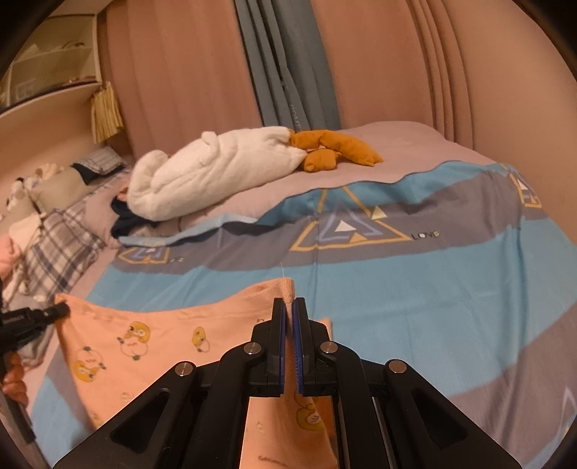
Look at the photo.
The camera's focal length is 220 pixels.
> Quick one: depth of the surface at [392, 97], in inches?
36.0 in
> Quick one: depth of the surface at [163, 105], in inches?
41.7 in
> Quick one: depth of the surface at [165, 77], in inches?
36.8 in
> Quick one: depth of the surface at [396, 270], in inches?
13.0 in
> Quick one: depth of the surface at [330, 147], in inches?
24.6 in
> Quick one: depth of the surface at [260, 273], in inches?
16.0 in
